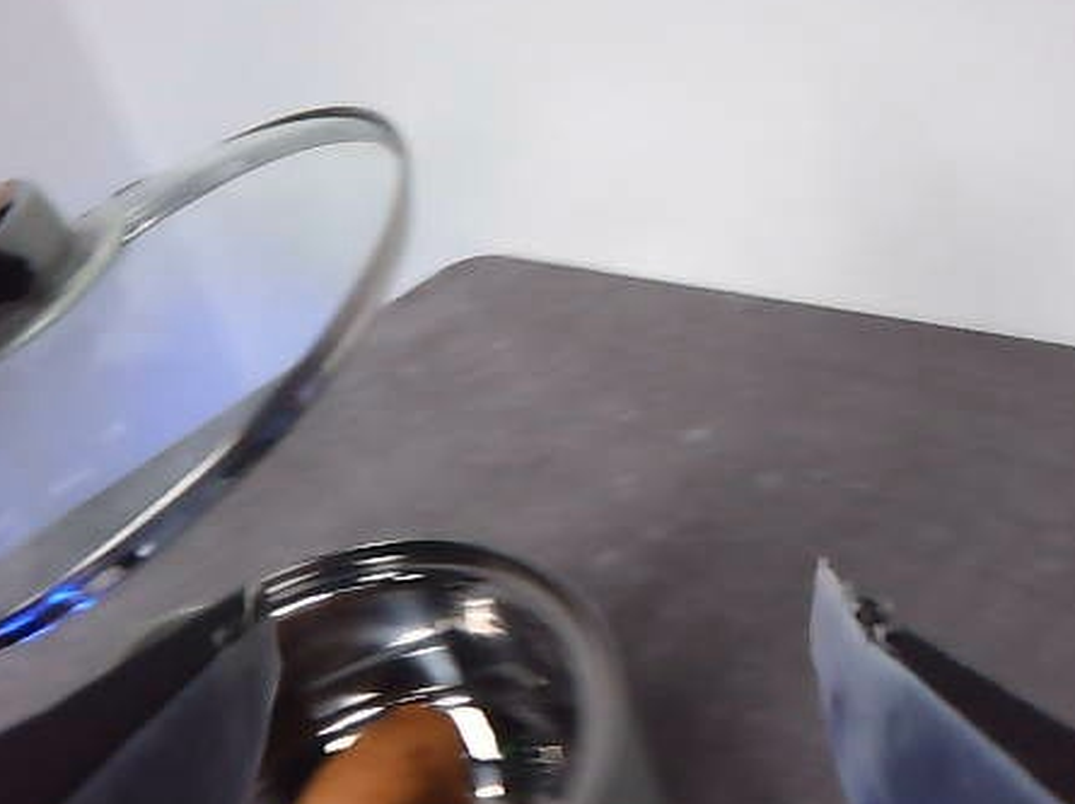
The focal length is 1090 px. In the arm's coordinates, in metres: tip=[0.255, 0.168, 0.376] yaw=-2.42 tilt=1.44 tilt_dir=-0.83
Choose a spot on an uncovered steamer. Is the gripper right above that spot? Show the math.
Uncovered steamer: pixel (486, 641)
Where the gripper would land: below the picture
Error right in the picture ~ -0.069 m
Error up in the picture ~ 0.297 m
Picture right, in the arm's axes = (cos(yaw), sin(yaw)) = (cos(-2.42), sin(-2.42)) = (-0.751, -0.661)
Picture up, in the arm's axes = (-sin(yaw), cos(yaw)) = (0.661, -0.751)
Move = error right * picture right + error up * picture up = -0.069 * (-0.751, -0.661) + 0.297 * (0.661, -0.751) = (0.248, -0.177) m
Goal = tip + move = (0.255, 0.168) + (0.248, -0.177) = (0.503, -0.009) m
Length of the move = sqrt(0.248**2 + (-0.177)**2) = 0.305 m
Lined up (within 0.02 m)? 0.305 >= 0.02, so no
